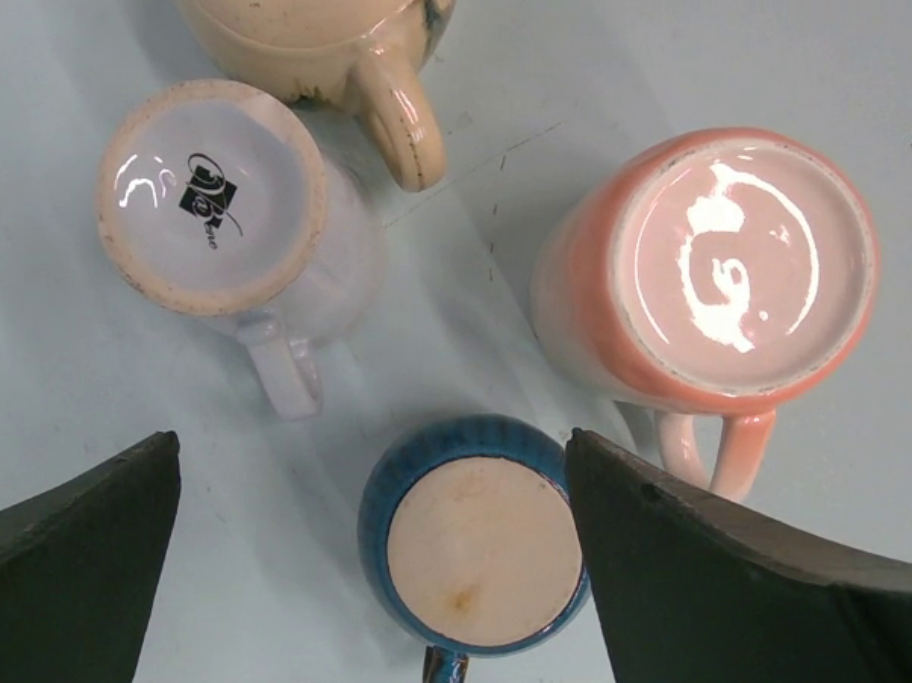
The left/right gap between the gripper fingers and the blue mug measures 0.03m right.
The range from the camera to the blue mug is 0.21m.
